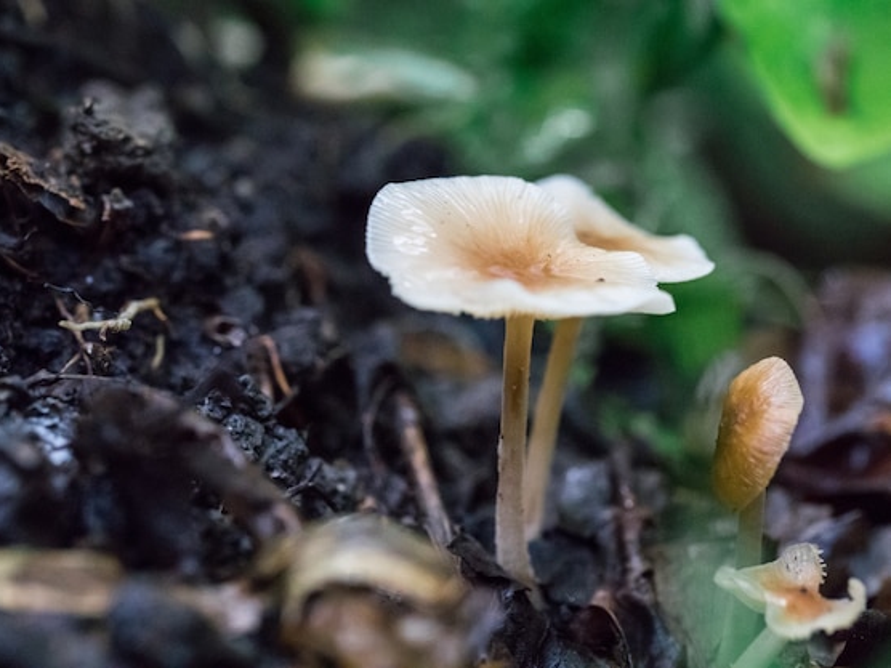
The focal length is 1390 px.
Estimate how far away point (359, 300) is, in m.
0.187
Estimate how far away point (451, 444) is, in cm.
16.5
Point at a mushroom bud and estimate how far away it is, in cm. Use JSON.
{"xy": [755, 431], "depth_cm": 13.0}
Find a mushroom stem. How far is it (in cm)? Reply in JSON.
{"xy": [513, 450], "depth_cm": 13.6}
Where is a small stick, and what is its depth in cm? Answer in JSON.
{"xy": [422, 471], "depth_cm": 15.1}
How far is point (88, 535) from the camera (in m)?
0.112
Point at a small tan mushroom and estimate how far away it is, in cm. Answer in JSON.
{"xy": [503, 282], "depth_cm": 12.1}
